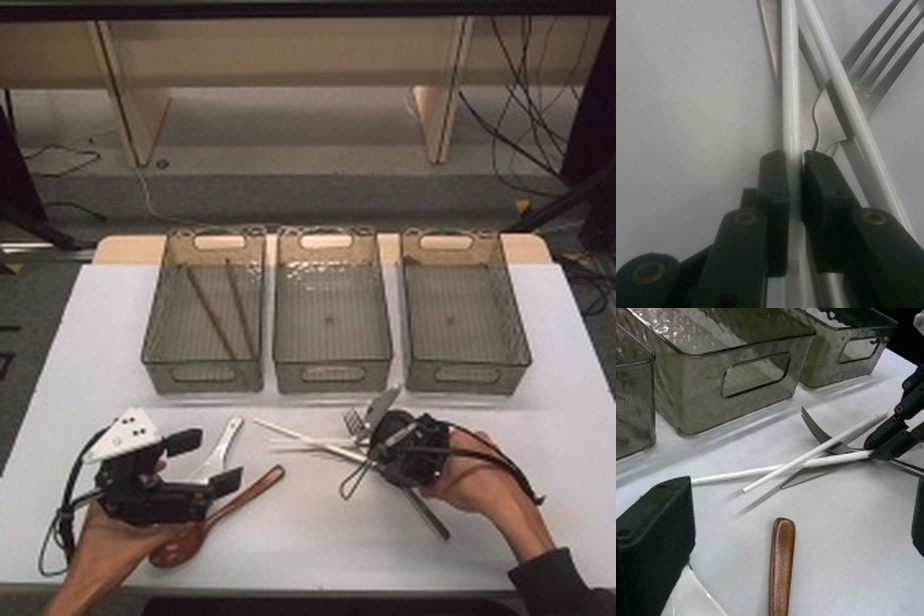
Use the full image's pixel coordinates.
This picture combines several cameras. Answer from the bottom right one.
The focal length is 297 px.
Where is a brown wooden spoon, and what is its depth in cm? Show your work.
Pixel: (781, 574)
Edge pixels: (768, 575), (790, 577)
Span in pixels = sqrt((790 - 768)^2 + (577 - 575)^2) = 22 px
Physical span: about 1.4 cm
Distance = focal length * physical span / span in pixels = 297 * 1.4 / 22 = 18.9 cm
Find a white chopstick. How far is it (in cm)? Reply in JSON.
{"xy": [785, 469], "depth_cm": 25.6}
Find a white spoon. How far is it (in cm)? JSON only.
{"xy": [690, 608], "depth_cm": 15.6}
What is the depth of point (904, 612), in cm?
19.5
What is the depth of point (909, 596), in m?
0.205
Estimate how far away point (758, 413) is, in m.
0.306
